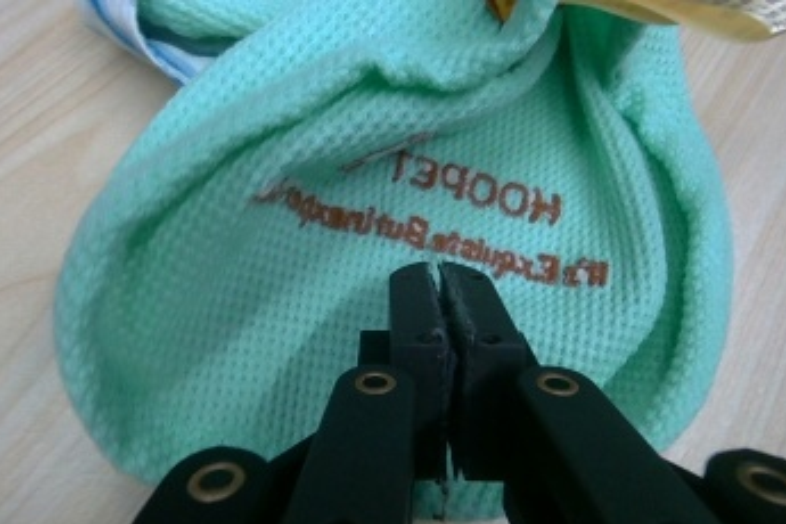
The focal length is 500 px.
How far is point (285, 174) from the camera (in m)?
0.091
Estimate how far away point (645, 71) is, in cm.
12.5
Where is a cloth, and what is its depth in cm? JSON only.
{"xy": [285, 263], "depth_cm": 9.3}
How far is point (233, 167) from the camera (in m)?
0.087
